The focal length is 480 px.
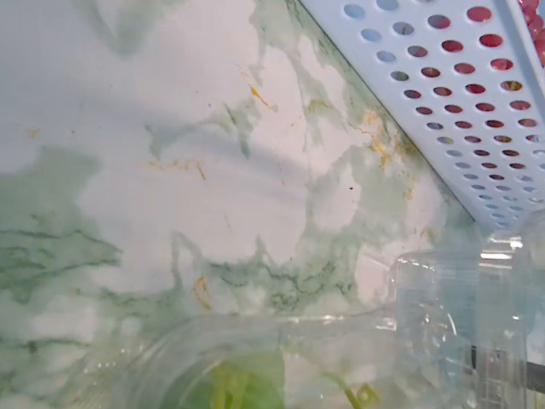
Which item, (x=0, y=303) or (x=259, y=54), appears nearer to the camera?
(x=0, y=303)

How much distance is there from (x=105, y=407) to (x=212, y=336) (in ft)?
0.140

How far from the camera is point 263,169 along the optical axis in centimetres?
19.2

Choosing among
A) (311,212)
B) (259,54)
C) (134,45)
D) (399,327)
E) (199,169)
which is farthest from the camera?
(399,327)

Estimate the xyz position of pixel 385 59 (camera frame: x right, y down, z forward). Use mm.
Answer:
(52, -63, 219)

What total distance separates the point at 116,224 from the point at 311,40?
121 mm

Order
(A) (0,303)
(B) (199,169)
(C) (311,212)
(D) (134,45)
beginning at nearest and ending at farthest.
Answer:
(A) (0,303)
(D) (134,45)
(B) (199,169)
(C) (311,212)

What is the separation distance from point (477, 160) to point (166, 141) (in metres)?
0.190

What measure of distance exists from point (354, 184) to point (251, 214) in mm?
77

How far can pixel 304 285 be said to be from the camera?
213 mm

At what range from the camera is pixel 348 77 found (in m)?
0.238

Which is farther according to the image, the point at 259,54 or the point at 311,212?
the point at 311,212

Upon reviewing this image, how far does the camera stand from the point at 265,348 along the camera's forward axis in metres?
0.192

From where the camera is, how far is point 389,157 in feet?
0.885

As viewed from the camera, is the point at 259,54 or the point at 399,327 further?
the point at 399,327

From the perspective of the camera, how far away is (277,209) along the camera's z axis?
7.82 inches

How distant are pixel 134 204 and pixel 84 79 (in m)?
0.037

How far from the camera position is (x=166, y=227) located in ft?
0.516

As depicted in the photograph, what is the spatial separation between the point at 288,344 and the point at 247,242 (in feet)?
0.159

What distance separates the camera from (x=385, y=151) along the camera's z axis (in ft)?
0.873

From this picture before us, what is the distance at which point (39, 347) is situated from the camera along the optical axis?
0.128 m

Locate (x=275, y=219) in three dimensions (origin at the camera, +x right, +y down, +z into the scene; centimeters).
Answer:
(0.1, 0.5, 19.8)

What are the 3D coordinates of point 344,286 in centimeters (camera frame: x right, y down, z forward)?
(3.6, 3.7, 23.8)
